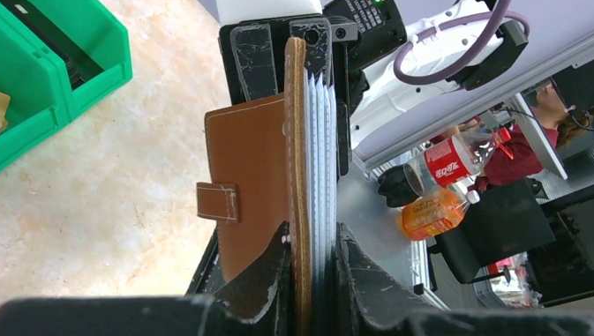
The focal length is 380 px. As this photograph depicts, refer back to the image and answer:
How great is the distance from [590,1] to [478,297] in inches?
145.82

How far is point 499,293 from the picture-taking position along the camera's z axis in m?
3.58

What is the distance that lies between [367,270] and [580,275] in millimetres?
5014

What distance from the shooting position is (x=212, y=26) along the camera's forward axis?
770 millimetres

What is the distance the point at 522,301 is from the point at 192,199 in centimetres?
404.3

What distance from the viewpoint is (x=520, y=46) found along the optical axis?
0.41 metres

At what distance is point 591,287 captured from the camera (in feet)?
12.22

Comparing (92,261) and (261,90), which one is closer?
(261,90)

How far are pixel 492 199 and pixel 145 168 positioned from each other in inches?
109.36

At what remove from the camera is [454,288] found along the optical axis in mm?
3276

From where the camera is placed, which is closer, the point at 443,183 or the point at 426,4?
the point at 426,4

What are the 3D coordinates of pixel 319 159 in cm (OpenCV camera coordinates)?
(0.7, -0.3, 11.3)

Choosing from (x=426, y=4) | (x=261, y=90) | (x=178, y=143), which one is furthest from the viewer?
(x=426, y=4)

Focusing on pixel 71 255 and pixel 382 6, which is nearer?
pixel 382 6

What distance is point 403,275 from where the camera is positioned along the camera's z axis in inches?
35.08

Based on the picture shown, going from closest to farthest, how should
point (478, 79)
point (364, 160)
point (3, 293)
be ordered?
point (3, 293) < point (478, 79) < point (364, 160)

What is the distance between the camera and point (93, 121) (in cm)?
47.1

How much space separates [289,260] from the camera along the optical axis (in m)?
0.10

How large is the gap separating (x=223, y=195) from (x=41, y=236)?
282 mm

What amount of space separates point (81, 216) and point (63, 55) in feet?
0.61

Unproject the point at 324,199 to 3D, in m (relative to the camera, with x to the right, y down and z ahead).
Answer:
(0.008, 0.010, 0.114)

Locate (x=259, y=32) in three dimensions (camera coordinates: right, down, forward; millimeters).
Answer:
(-20, -72, 205)

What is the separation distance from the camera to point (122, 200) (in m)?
0.45
